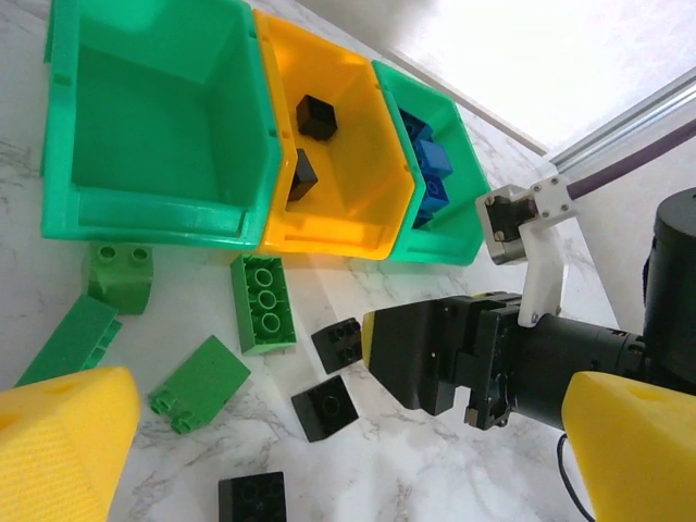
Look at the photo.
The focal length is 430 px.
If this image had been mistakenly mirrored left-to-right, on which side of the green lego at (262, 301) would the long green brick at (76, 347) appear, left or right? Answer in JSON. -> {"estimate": "right"}
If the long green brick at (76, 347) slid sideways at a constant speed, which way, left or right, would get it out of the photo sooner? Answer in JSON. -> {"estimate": "left"}
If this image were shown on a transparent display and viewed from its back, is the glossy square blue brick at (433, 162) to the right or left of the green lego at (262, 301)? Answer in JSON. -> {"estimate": "left"}
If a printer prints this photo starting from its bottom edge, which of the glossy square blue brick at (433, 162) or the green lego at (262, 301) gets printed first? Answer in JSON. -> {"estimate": "the green lego"}
